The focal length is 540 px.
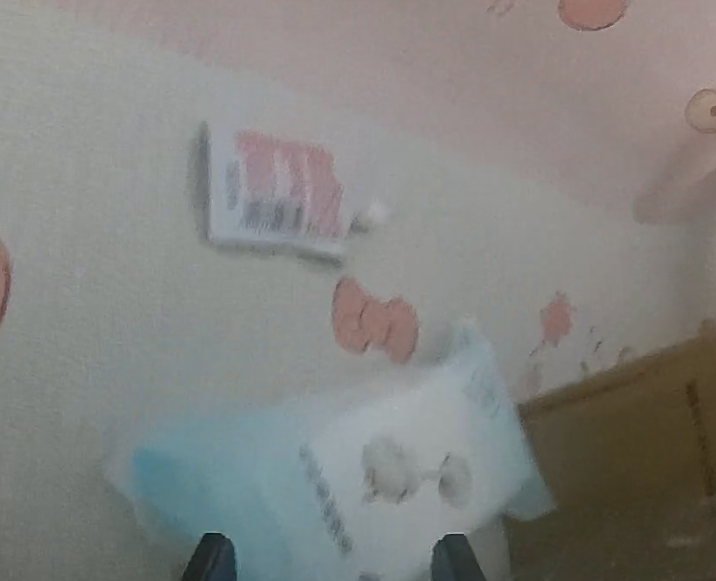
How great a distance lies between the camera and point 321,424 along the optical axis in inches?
6.68

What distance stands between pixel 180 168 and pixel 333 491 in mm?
146

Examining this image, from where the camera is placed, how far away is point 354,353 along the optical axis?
0.233 m

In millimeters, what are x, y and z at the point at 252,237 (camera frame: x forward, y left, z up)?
(224, 44, 24)

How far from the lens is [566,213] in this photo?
45.0 centimetres

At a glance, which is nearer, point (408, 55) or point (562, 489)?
point (562, 489)

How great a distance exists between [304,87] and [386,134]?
60 millimetres

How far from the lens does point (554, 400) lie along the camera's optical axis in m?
0.254

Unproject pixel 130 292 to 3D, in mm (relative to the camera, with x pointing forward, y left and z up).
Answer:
(180, 81, 2)

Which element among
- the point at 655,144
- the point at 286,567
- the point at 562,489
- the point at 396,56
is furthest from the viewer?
the point at 655,144

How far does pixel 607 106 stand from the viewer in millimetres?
439

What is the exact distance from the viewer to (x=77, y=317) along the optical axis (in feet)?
0.537

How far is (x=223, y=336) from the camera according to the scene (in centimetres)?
19.6

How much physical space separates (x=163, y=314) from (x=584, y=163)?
42.4cm

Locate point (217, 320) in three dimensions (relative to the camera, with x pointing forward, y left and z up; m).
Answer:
(0.198, 0.053, -0.010)

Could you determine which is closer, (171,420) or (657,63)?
(171,420)

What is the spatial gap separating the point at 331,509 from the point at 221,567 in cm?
6.3

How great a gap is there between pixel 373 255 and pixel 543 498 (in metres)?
0.147

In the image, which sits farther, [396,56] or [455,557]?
[396,56]

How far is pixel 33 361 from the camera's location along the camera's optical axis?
5.83 inches

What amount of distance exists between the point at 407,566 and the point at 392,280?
144 mm

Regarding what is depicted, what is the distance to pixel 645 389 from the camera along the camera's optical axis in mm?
216

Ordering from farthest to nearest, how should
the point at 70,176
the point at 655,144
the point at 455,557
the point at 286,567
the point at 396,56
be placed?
1. the point at 655,144
2. the point at 396,56
3. the point at 70,176
4. the point at 286,567
5. the point at 455,557
